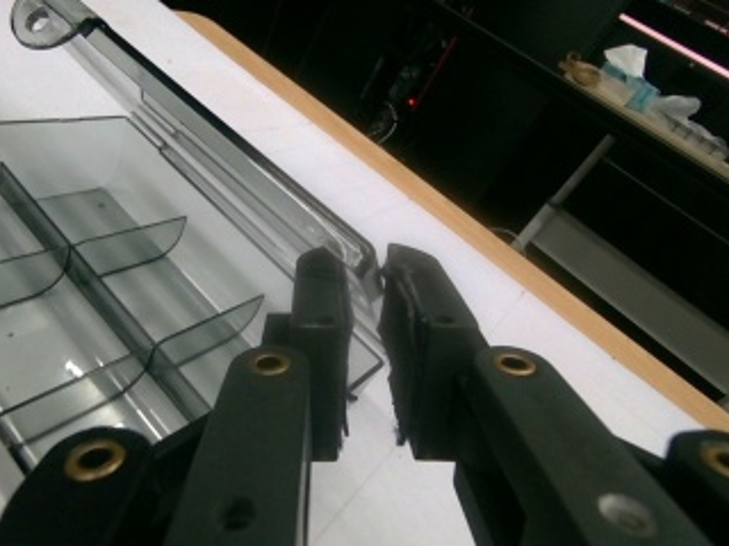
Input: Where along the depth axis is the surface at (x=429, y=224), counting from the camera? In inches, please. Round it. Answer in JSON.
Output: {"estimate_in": 16}
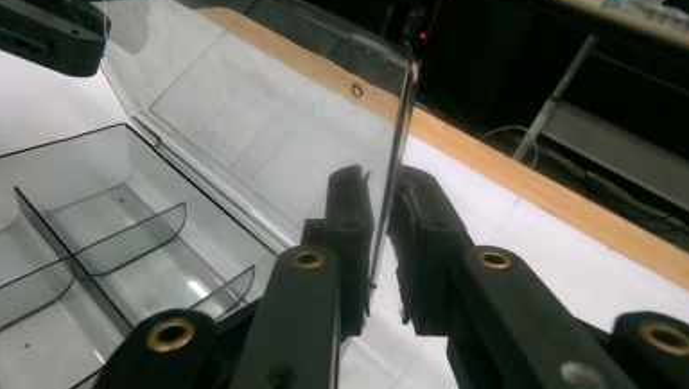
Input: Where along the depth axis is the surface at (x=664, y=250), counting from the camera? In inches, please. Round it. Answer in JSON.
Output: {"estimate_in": 14}
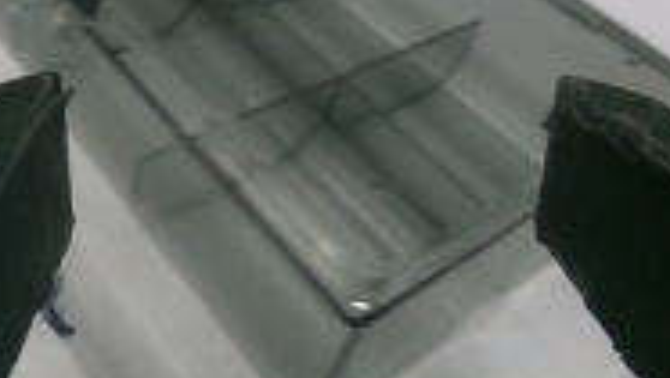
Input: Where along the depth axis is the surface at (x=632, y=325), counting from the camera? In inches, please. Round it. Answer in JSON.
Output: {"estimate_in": 4}
